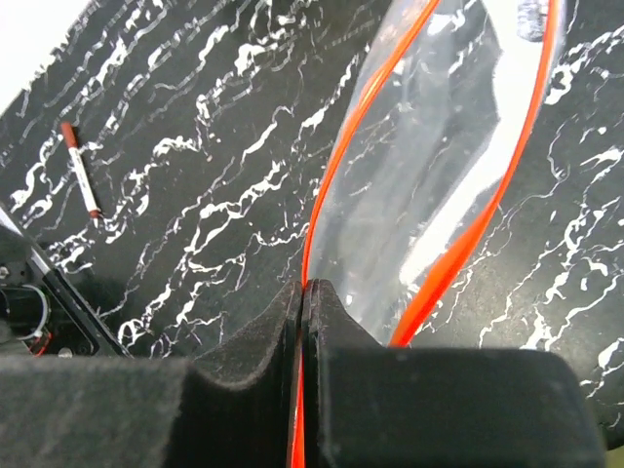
Operator: Is the distance from the camera to point (348, 50) smaller than the distance from the camera to point (166, 27)? Answer in JSON.
Robot: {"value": true}
Operator: Is it point (274, 344) or point (154, 125) that's closer to the camera? Answer in JSON.
Robot: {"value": "point (274, 344)"}
Operator: What's the distance from my viewpoint to point (38, 263) (inches)? Answer in JSON.
Robot: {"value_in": 21.8}
